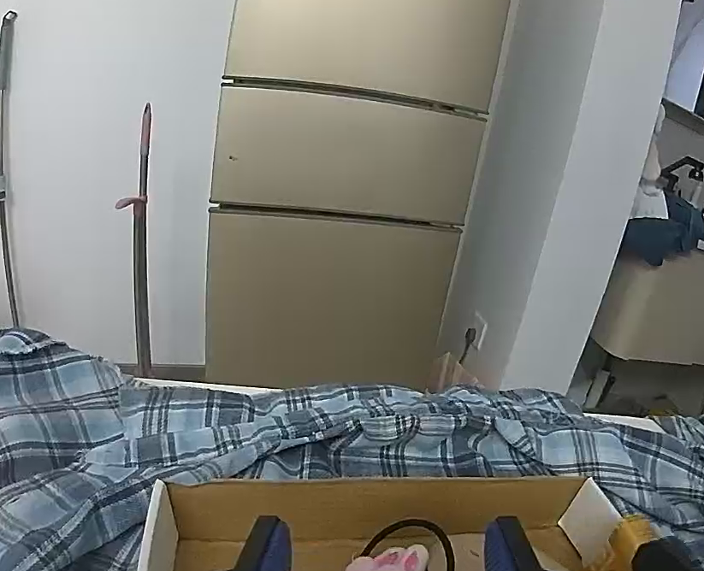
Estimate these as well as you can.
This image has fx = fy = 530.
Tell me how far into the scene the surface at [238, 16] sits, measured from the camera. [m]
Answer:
approximately 0.871 meters
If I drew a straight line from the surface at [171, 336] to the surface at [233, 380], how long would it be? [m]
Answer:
approximately 0.547 meters
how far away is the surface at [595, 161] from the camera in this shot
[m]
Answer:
approximately 1.172 meters
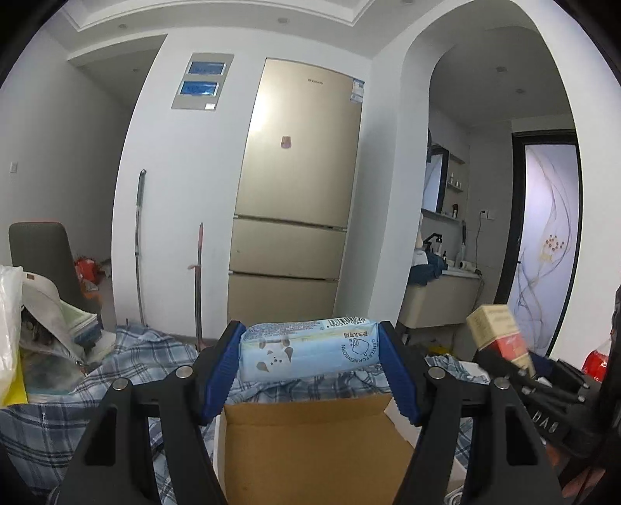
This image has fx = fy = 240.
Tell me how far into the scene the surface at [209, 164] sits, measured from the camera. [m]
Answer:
approximately 1.322 meters
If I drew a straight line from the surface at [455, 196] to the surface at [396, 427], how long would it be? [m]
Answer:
approximately 2.167 meters
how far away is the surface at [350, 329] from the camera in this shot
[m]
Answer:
approximately 0.111 meters
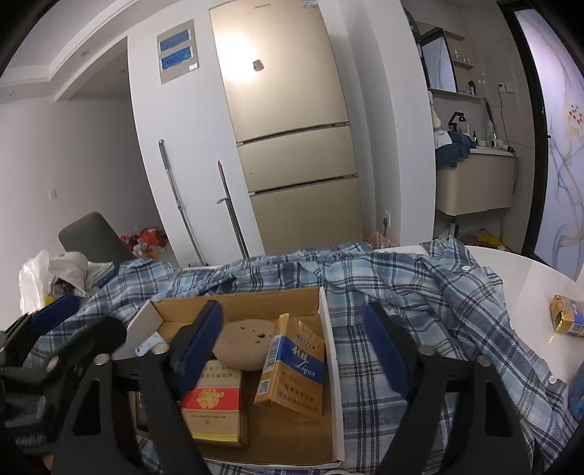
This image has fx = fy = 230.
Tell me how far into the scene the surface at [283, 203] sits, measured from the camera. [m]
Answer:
approximately 1.052 meters
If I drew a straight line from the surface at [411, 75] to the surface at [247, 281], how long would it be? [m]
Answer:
approximately 1.232 meters
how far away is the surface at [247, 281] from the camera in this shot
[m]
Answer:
approximately 0.322 meters
